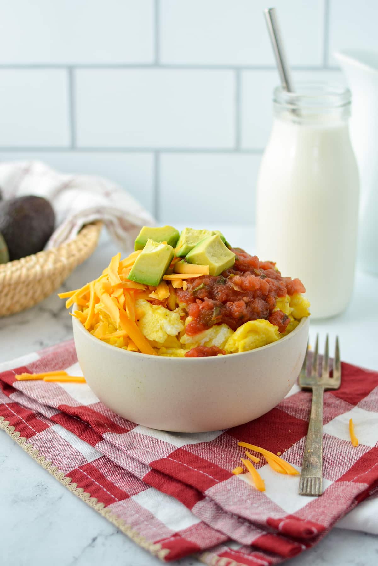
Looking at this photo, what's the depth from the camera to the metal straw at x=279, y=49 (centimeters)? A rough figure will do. ~59 cm
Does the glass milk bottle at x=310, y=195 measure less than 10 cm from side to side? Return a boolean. true
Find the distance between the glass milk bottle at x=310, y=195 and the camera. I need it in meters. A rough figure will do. ~0.60 m
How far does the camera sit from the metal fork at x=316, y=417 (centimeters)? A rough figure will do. ~48 cm
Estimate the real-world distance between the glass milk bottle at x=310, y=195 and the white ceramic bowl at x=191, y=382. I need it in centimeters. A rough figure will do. ~20 cm
